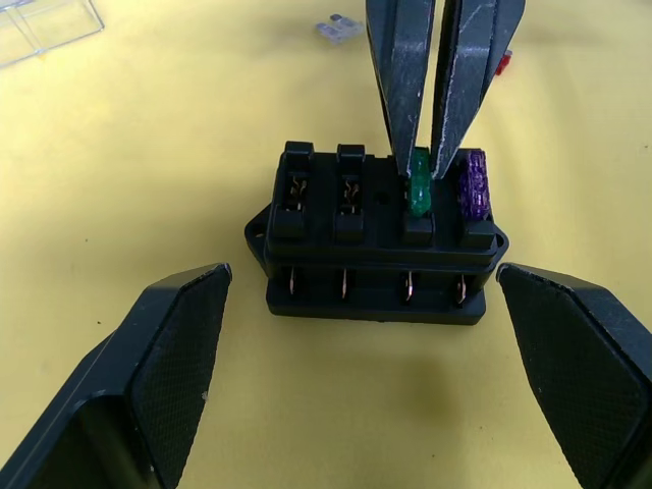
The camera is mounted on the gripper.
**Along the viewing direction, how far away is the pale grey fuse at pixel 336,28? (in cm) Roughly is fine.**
About 19cm

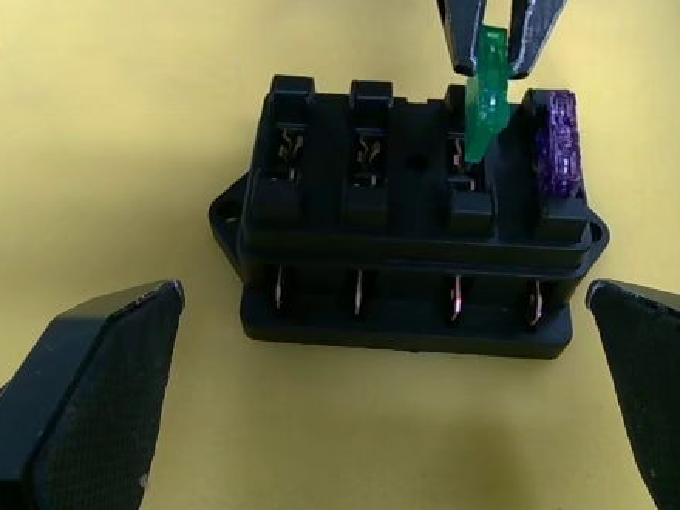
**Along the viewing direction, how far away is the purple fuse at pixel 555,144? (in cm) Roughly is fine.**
About 10cm

